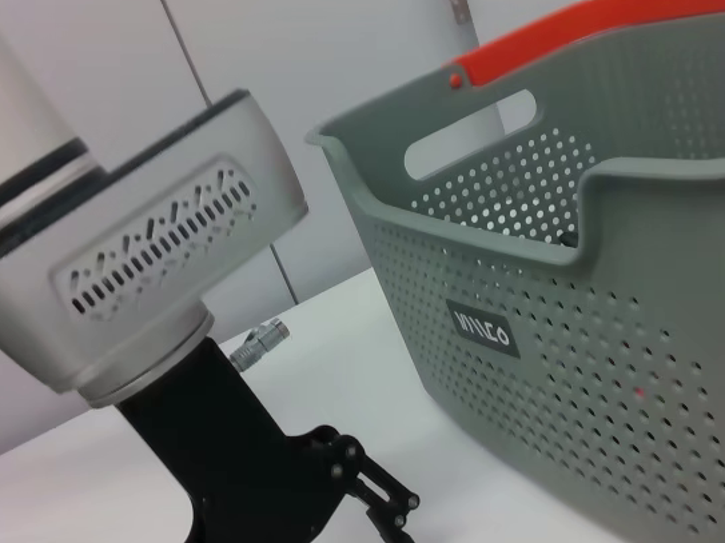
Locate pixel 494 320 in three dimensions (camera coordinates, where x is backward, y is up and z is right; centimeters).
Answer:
(-36.4, -2.2, 6.0)

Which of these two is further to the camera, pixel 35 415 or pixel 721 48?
pixel 35 415

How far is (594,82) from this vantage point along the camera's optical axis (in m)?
0.556

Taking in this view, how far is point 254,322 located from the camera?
0.825m

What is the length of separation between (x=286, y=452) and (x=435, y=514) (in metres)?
0.139

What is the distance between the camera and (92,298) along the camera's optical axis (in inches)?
10.62

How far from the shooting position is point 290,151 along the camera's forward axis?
0.796 meters

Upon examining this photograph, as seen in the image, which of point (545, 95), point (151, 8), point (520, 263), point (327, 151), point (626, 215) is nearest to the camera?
point (626, 215)

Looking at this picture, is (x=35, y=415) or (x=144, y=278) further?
(x=35, y=415)

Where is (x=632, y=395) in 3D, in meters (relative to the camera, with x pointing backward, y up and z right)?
(-0.298, -0.046, 0.100)

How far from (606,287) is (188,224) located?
145 mm

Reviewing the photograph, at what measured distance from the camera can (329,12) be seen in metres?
0.772

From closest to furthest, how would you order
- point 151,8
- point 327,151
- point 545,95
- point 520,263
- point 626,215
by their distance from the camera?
point 626,215 < point 520,263 < point 327,151 < point 545,95 < point 151,8

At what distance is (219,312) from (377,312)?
0.190 meters

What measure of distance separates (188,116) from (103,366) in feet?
1.696

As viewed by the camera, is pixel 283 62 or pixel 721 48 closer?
pixel 721 48

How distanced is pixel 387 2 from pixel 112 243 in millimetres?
582

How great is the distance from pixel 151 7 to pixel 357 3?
0.189 meters

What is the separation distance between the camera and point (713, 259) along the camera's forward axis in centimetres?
23.1

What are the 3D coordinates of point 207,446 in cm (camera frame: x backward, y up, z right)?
(-31.3, -6.7, -6.0)

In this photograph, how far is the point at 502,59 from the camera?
1.799 ft

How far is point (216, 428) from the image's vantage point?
0.314 metres

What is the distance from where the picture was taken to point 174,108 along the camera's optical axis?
0.752m
